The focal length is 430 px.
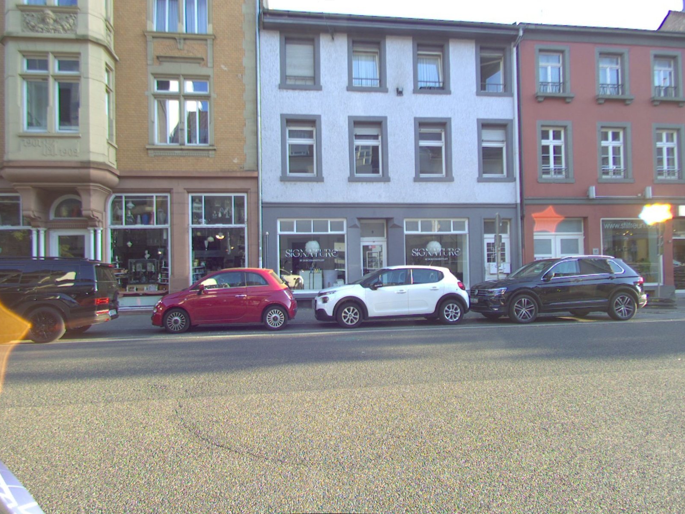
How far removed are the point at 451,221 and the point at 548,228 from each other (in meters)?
3.84

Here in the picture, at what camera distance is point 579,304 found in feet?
35.2

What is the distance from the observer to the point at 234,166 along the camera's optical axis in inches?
555

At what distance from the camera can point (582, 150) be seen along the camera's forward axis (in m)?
16.0

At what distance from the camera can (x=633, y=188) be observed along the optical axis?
16241mm

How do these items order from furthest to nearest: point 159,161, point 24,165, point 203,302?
point 159,161
point 24,165
point 203,302

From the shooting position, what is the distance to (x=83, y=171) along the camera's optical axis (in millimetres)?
12148

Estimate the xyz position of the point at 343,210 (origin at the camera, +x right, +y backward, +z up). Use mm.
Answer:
(49, -14618, 1527)

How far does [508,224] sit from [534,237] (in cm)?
105

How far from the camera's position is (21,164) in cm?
1189

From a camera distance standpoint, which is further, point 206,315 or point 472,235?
point 472,235

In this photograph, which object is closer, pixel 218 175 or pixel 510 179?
pixel 218 175

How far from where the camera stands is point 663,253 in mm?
14058

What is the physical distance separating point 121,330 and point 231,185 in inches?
219

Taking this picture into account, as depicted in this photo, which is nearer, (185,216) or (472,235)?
(185,216)

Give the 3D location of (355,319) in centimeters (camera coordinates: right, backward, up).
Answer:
(32, -1025, -146)

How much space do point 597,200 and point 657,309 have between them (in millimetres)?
4330

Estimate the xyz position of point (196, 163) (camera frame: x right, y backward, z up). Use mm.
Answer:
(-4803, -13901, 2971)

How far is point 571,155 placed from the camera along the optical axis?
15.9m

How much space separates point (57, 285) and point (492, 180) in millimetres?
13589

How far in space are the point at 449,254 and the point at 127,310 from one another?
12291 mm

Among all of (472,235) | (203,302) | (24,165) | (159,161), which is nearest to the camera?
(203,302)

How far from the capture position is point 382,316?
1033 centimetres
